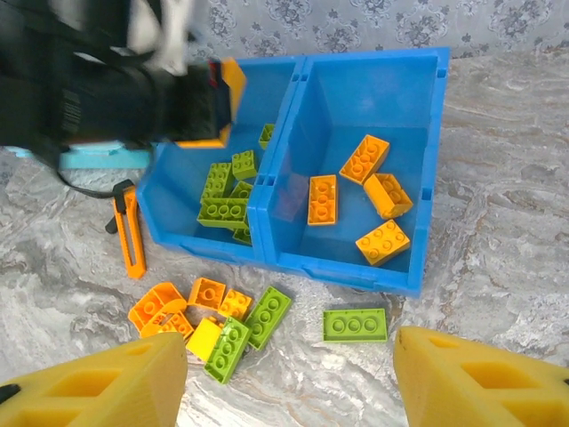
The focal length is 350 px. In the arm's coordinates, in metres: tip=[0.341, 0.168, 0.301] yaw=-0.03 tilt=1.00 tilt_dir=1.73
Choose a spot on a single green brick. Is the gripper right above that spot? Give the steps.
Single green brick: at (356, 325)
Going straight down, the gripper lands at: (377, 395)
Gap right in the picture ≈ -0.010 m
Gap up in the picture ≈ 0.064 m
Picture right, in the arm's axes = (cos(yaw), sin(yaw)) = (cos(-0.03), sin(-0.03)) = (1.000, -0.030)
Picture up, in the arm's axes = (-sin(yaw), cos(yaw)) = (0.030, 1.000)
Move = gap right × picture right + gap up × picture up = -0.010 × (1.000, -0.030) + 0.064 × (0.030, 1.000) = (-0.008, 0.064) m
Goal = tip + move = (0.341, 0.168) + (-0.008, 0.064) = (0.333, 0.232) m
Distance to move = √((-0.008)² + 0.064²) = 0.064 m
Lined up (within 0.02 m)? 0.064 ≥ 0.02, so no
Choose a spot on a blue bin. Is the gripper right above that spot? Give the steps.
Blue bin: at (356, 60)
Going straight down, the gripper lands at: (377, 395)
Gap right in the picture ≈ 0.036 m (measured parallel to the ground, though from here the point appears left of the landing spot)
Gap up in the picture ≈ 0.318 m
Picture right, in the arm's axes = (cos(yaw), sin(yaw)) = (cos(-0.03), sin(-0.03)) = (1.000, -0.030)
Picture up, in the arm's axes = (-sin(yaw), cos(yaw)) = (0.030, 1.000)
Move = gap right × picture right + gap up × picture up = 0.036 × (1.000, -0.030) + 0.318 × (0.030, 1.000) = (0.046, 0.317) m
Goal = tip + move = (0.341, 0.168) + (0.046, 0.317) = (0.387, 0.485) m
Distance to move = √(0.046² + 0.317²) = 0.320 m
Lined up (within 0.02 m)? 0.320 ≥ 0.02, so no
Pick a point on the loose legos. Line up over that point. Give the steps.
Loose legos: at (227, 320)
Going straight down, the gripper lands at: (377, 395)
Gap right in the picture ≈ -0.148 m
Gap up in the picture ≈ 0.078 m
Picture right, in the arm's axes = (cos(yaw), sin(yaw)) = (cos(-0.03), sin(-0.03)) = (1.000, -0.030)
Picture up, in the arm's axes = (-sin(yaw), cos(yaw)) = (0.030, 1.000)
Move = gap right × picture right + gap up × picture up = -0.148 × (1.000, -0.030) + 0.078 × (0.030, 1.000) = (-0.146, 0.082) m
Goal = tip + move = (0.341, 0.168) + (-0.146, 0.082) = (0.195, 0.250) m
Distance to move = √((-0.146)² + 0.082²) = 0.167 m
Lined up already (within 0.02 m)? 0.167 ≥ 0.02, so no
